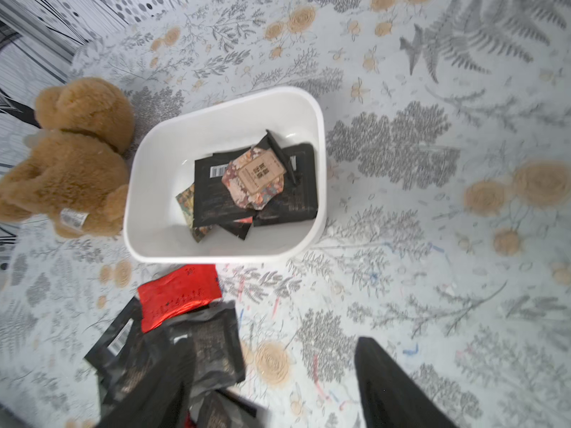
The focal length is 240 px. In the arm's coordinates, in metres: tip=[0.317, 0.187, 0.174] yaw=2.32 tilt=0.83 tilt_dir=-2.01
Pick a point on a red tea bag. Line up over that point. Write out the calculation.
Red tea bag: at (184, 290)
Where the gripper would land: (339, 316)
Error right in the picture ~ -0.173 m
Error up in the picture ~ 0.022 m
Picture right, in the arm's axes = (cos(yaw), sin(yaw)) = (cos(2.32), sin(2.32)) = (-0.681, 0.732)
Picture up, in the arm's axes = (-sin(yaw), cos(yaw)) = (-0.732, -0.681)
Move = error right * picture right + error up * picture up = -0.173 * (-0.681, 0.732) + 0.022 * (-0.732, -0.681) = (0.102, -0.142) m
Goal = tip + move = (0.317, 0.187) + (0.102, -0.142) = (0.419, 0.045) m
Length of the move = sqrt(0.102**2 + (-0.142)**2) = 0.175 m
Lined up before the move (within 0.02 m)? 0.175 >= 0.02, so no
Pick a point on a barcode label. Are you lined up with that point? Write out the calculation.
Barcode label: at (117, 344)
Where the gripper would land: (339, 316)
Error right in the picture ~ -0.254 m
Error up in the picture ~ -0.035 m
Picture right, in the arm's axes = (cos(yaw), sin(yaw)) = (cos(2.32), sin(2.32)) = (-0.681, 0.732)
Picture up, in the arm's axes = (-sin(yaw), cos(yaw)) = (-0.732, -0.681)
Move = error right * picture right + error up * picture up = -0.254 * (-0.681, 0.732) + (-0.035) * (-0.732, -0.681) = (0.199, -0.162) m
Goal = tip + move = (0.317, 0.187) + (0.199, -0.162) = (0.516, 0.025) m
Length of the move = sqrt(0.199**2 + (-0.162)**2) = 0.257 m
Lined up (within 0.02 m)? 0.257 >= 0.02, so no
